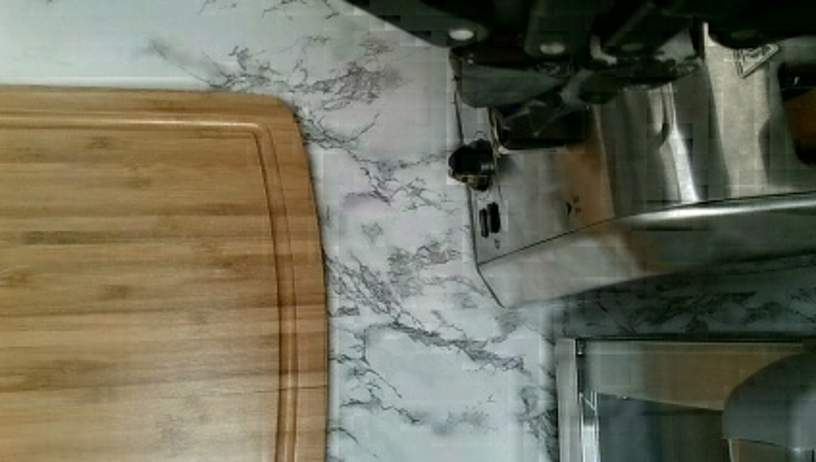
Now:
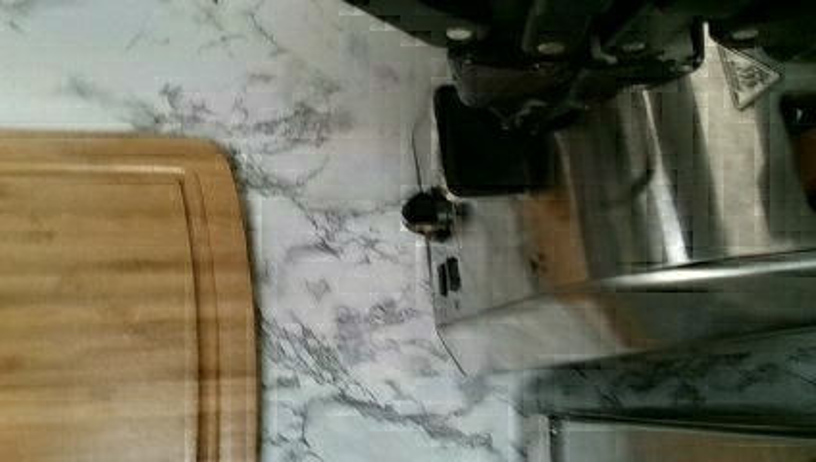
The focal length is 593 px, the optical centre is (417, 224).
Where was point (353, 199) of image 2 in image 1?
[400, 151]
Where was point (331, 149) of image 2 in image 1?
[381, 105]
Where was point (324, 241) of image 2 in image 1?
[376, 189]
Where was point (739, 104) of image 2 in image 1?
[743, 73]
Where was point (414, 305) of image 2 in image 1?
[456, 246]
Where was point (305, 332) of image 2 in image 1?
[362, 268]
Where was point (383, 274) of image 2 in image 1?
[429, 219]
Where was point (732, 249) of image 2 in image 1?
[733, 191]
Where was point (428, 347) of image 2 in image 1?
[468, 283]
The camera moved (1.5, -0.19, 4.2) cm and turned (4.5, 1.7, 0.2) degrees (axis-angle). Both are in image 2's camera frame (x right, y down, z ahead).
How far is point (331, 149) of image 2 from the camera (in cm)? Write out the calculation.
In image 1: (381, 105)
Lens distortion: small
Corrected for the turn = (381, 105) rotated by (-4.5, -1.7, -0.2) degrees = (364, 153)
Shift in x = 364 − 331 = 33 px
Pixels from centre = 364 − 417 = -53 px
Depth = (focal length × move right − pixels from centre × move ahead) ÷ shift = (593 × 1.5 − (-53) × 4.2) ÷ 33 = (889.5 − (-222.6)) ÷ 33 = 1112.1 ÷ 33 = 33.7 cm
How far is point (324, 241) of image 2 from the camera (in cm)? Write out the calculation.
In image 1: (376, 189)
Lens distortion: small
Corrected for the turn = (376, 189) rotated by (-4.5, -1.7, -0.2) degrees = (358, 236)
Shift in x = 358 − 324 = 34 px
Pixels from centre = 358 − 417 = -59 px
Depth = (focal length × move right − pixels from centre × move ahead) ÷ shift = (593 × 1.5 − (-59) × 4.2) ÷ 34 = (889.5 − (-247.8)) ÷ 34 = 1137.3 ÷ 34 = 33.4 cm
